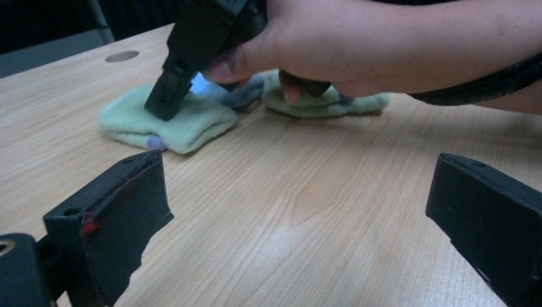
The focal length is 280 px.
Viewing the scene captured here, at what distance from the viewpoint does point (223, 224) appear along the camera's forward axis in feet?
0.550

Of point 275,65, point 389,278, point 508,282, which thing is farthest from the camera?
point 275,65

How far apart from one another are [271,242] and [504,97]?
166 mm

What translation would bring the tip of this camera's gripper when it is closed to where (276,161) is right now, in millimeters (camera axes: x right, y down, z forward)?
(-5, -1, 96)

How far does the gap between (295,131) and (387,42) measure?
10.4 cm

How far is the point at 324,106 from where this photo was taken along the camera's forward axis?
0.813 ft

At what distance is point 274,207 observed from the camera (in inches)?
6.90

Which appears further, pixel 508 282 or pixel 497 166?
pixel 497 166

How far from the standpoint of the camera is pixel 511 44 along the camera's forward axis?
0.485ft

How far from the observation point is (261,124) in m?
0.251

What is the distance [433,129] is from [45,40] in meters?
1.752

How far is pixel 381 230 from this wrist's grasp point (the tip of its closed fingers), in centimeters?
7.8

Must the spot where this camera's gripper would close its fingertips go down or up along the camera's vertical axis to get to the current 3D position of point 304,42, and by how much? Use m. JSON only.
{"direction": "up", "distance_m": 0.074}

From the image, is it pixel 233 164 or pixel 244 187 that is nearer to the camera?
pixel 244 187

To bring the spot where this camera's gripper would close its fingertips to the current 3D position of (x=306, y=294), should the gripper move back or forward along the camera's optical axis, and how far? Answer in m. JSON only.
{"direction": "forward", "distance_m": 0.019}

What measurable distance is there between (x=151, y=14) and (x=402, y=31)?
6.833ft

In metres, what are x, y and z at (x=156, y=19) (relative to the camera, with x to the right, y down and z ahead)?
(-0.776, -0.908, 1.869)

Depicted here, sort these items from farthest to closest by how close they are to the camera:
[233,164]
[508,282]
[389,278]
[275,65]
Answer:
[233,164] > [275,65] > [389,278] > [508,282]

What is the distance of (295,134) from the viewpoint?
9.28 inches

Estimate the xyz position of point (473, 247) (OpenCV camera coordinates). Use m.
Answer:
(0.055, 0.025, 0.075)

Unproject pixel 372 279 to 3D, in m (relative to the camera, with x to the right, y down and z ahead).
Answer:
(0.050, 0.062, 0.136)

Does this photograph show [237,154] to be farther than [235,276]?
Yes

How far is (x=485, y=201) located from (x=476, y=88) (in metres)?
0.127

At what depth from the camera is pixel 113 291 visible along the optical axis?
0.068 m

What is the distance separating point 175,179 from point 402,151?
0.170m

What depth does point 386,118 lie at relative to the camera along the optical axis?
9.73 inches

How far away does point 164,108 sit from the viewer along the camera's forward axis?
0.221 meters
